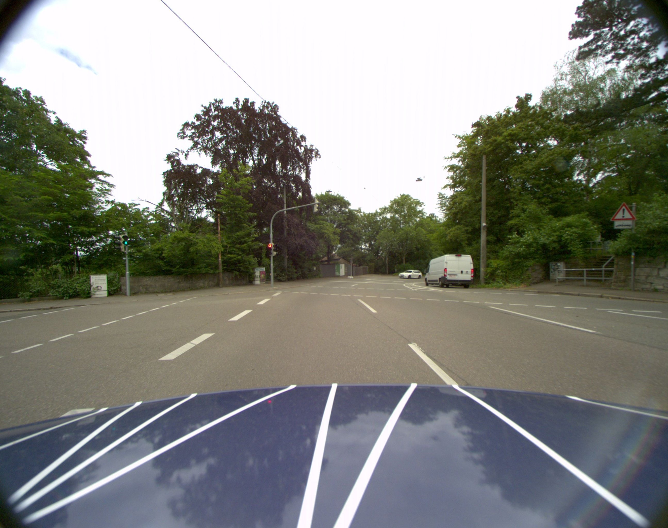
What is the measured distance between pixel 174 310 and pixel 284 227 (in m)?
13.7

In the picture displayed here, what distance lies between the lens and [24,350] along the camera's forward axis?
17.1 ft

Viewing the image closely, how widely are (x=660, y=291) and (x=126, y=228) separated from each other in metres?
24.8

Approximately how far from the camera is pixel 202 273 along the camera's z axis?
604 inches

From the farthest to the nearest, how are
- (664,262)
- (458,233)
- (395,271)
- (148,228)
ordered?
(395,271) > (458,233) > (148,228) > (664,262)

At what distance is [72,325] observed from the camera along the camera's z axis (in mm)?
7401

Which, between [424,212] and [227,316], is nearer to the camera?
[227,316]

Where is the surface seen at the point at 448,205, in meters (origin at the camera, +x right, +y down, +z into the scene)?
(11.63, -6.25, 24.19)

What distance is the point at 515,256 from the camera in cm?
1475

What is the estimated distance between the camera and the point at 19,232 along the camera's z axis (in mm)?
10285

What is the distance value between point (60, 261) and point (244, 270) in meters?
9.32

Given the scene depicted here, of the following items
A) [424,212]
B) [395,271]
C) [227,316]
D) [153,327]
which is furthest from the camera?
[395,271]

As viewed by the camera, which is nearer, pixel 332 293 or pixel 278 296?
pixel 278 296

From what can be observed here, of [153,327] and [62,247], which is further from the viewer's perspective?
[62,247]

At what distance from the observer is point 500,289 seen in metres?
15.1

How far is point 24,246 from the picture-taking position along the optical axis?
1064 centimetres

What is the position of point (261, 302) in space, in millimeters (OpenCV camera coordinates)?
(-3419, 1665, 10835)

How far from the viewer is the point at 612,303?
9.11m

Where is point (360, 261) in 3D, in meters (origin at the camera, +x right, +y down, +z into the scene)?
(5.60, -1.07, 51.08)

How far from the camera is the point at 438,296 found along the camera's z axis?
40.8 feet

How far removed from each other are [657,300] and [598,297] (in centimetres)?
149

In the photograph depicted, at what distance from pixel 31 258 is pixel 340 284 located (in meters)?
19.0

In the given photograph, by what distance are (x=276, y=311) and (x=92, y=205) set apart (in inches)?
485
